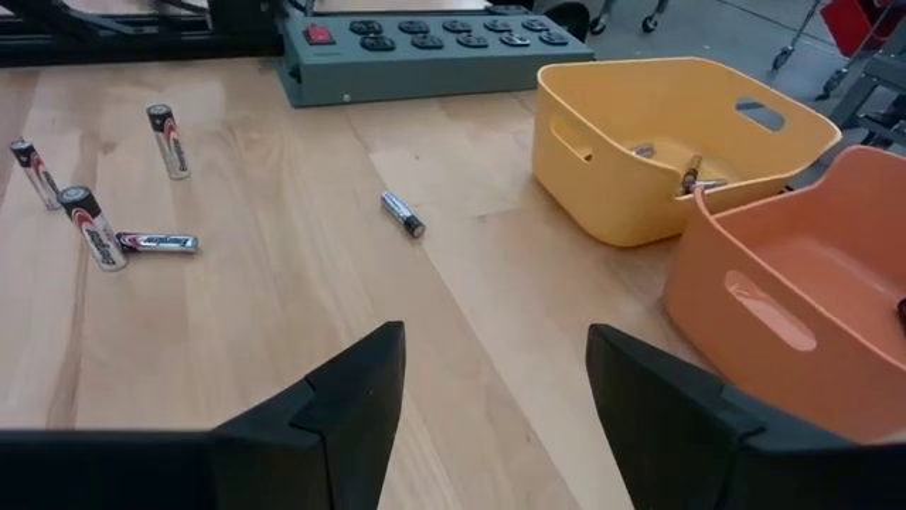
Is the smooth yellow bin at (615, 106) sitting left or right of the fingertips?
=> right
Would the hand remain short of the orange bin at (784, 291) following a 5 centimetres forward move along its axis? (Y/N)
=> Y
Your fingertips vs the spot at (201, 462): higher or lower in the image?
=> higher
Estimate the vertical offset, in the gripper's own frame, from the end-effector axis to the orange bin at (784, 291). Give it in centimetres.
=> down 2.7 centimetres
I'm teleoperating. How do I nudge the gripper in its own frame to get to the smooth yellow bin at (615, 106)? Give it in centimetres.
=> right 12.5 centimetres; up 3.8 centimetres; forward 31.7 centimetres
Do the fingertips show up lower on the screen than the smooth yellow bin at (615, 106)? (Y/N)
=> Y
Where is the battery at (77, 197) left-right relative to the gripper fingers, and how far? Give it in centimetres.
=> left 19.5 centimetres
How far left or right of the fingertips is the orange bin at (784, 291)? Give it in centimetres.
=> right 13.1 centimetres
